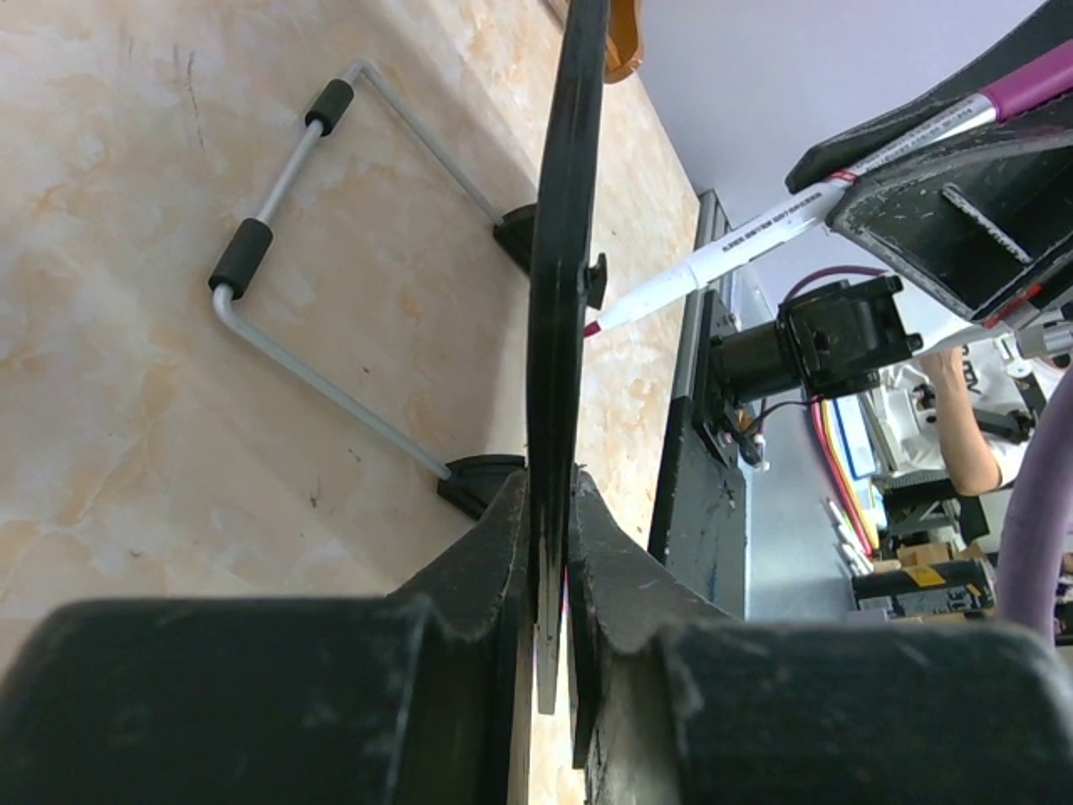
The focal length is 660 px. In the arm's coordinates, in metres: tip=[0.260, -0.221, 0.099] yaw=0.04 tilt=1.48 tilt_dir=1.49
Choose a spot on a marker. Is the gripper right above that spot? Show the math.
Marker: pixel (1036, 83)
Where the gripper would land: (309, 560)
Offset right in the image ≈ 0.058 m
Offset up in the image ≈ 0.111 m
Image right, in the arm's axes = (cos(yaw), sin(yaw)) = (cos(0.04), sin(0.04)) = (0.999, 0.040)
Image up, in the arm's axes = (-sin(yaw), cos(yaw)) = (-0.040, 0.999)
Move = offset right × image right + offset up × image up = 0.058 × (0.999, 0.040) + 0.111 × (-0.040, 0.999) = (0.054, 0.113) m
Target = tip + move = (0.260, -0.221) + (0.054, 0.113) = (0.314, -0.108) m
Distance to move = √(0.054² + 0.113²) = 0.125 m
Lined up (within 0.02 m)? 0.125 ≥ 0.02, so no
